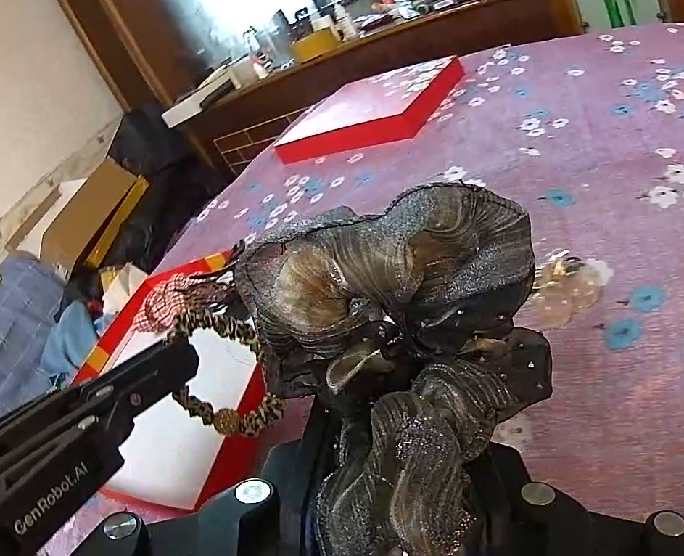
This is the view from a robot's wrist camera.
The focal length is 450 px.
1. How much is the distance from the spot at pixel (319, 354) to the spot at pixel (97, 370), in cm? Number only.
43.3
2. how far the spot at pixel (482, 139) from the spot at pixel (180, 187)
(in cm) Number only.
115.5
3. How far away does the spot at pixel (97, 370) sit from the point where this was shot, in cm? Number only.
43.0
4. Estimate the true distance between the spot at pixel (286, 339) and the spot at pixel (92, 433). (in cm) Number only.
8.2
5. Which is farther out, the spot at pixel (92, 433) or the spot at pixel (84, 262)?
spot at pixel (84, 262)
